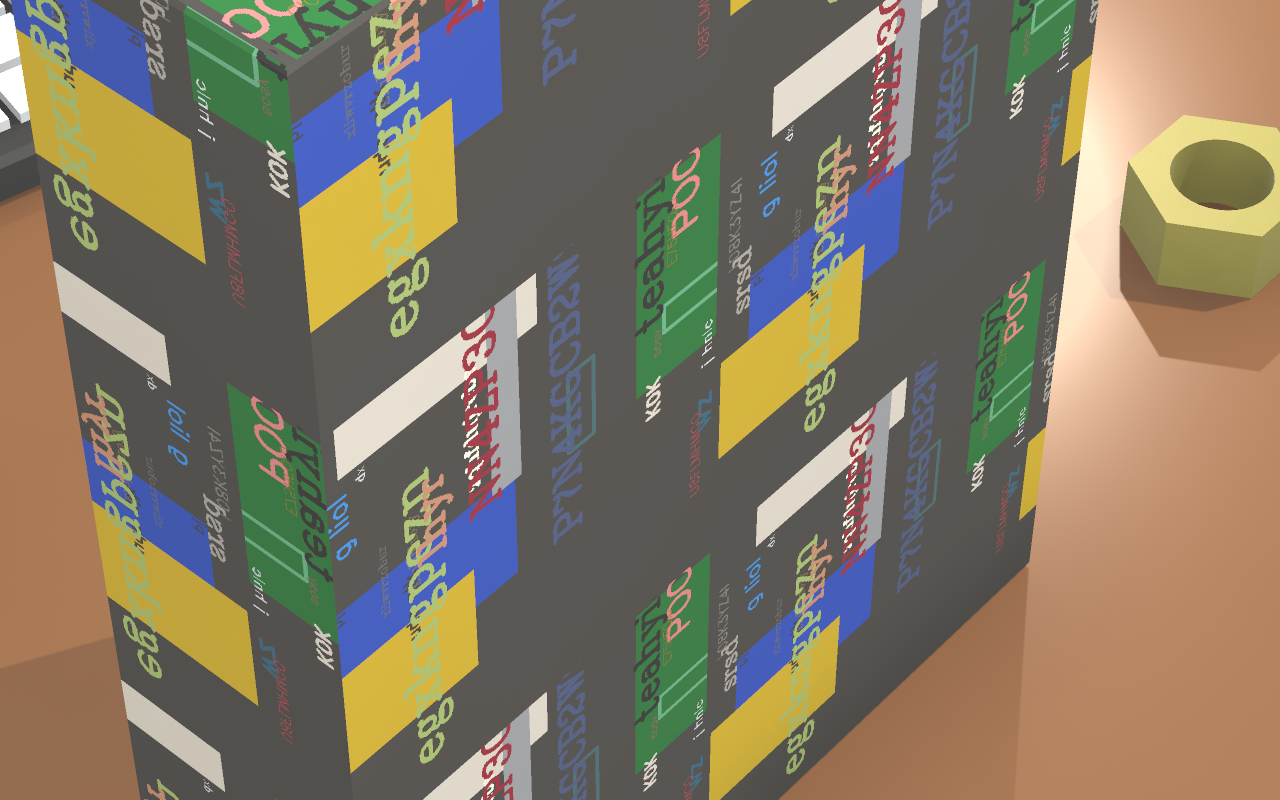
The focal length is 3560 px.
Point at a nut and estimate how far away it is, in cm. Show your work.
Pixel: (1198, 231)
Endpoints: (1193, 289), (1217, 120)
Size in pixels = √((1217 − 1193)² + (289 − 120)²) = 171 px
True size ≈ 4.3 cm
Depth = focal length × true size / size in pixels = 3560 × 4.3 / 171 = 89.5 cm
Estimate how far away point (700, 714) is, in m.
0.683
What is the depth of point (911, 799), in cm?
73.5
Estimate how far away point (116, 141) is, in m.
0.519
